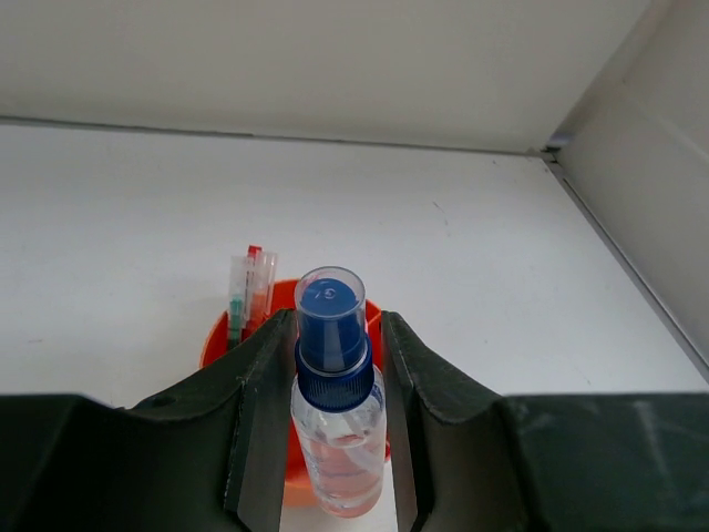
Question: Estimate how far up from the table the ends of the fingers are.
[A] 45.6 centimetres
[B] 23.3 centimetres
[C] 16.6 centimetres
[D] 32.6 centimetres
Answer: B

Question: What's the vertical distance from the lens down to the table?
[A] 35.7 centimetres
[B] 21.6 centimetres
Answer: A

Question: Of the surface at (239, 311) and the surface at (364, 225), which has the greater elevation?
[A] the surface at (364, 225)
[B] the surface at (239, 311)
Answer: B

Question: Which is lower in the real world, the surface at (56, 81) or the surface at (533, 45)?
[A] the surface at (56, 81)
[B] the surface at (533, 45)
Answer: A

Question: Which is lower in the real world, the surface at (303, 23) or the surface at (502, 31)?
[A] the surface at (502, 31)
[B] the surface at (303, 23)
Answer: B

